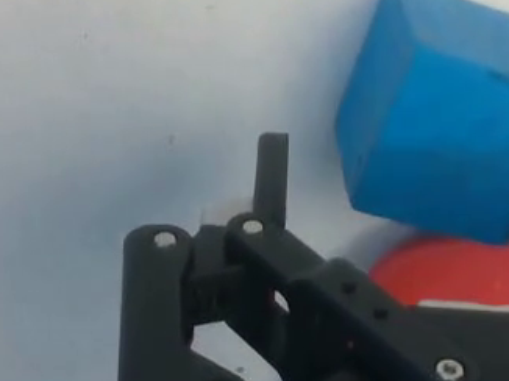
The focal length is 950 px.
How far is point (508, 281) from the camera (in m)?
0.338
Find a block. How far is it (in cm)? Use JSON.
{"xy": [455, 108], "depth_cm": 24.0}
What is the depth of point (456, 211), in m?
0.261
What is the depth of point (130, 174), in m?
0.304
